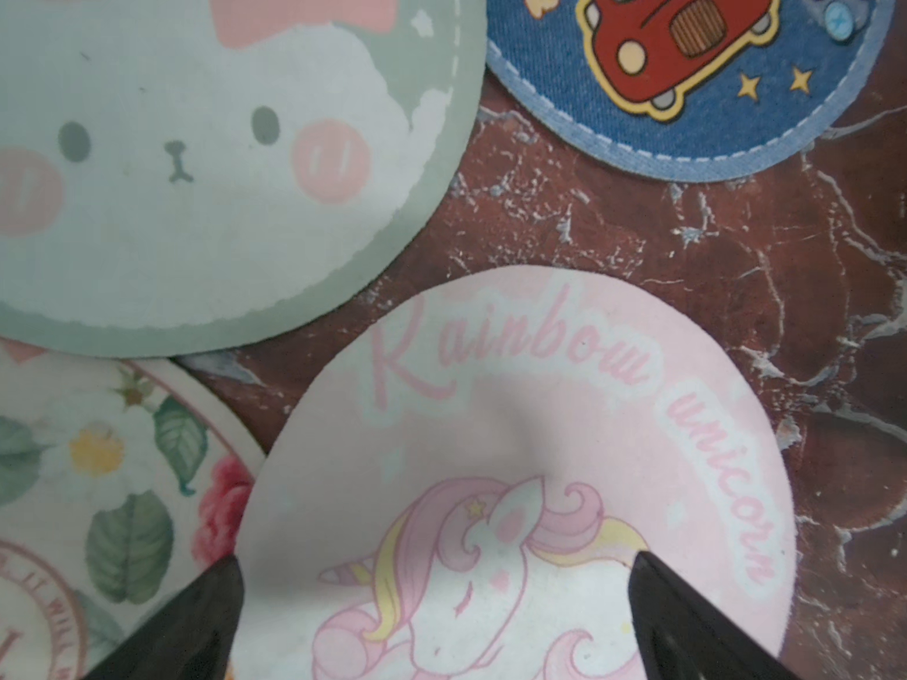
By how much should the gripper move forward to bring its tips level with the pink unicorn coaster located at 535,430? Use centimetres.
3.5 cm.
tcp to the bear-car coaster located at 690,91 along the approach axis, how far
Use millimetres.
87 mm.
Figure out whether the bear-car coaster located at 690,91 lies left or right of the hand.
Right.
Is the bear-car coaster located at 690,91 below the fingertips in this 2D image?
No.
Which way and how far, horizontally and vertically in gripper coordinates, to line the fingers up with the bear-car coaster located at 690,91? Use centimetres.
Right: 8.4 cm, up: 10.0 cm.
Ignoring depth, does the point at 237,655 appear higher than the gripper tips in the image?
No.
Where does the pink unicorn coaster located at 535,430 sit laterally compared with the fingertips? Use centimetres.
Right: 3.1 cm.
